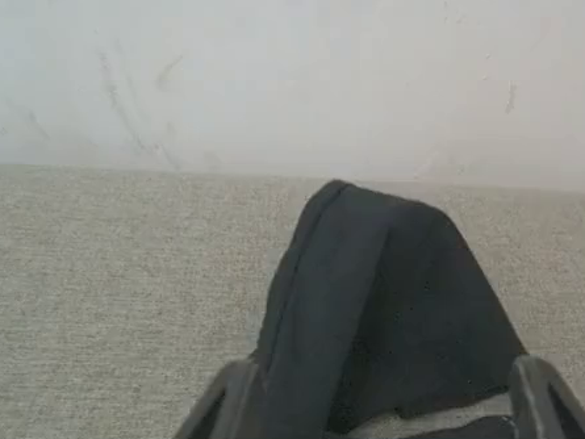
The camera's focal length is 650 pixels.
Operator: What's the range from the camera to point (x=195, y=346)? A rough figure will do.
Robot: 10 inches
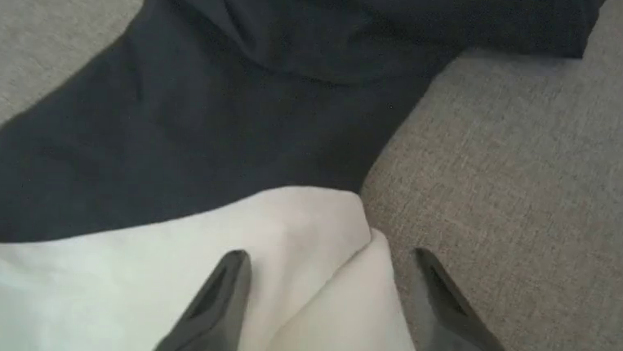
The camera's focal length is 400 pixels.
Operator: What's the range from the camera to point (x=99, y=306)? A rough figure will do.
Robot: 5 inches
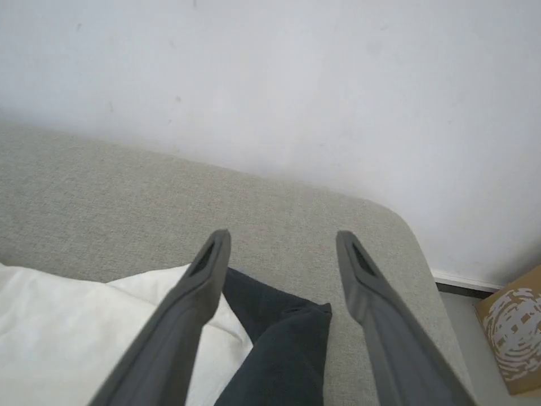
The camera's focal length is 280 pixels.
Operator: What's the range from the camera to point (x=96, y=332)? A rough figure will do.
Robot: 9 inches
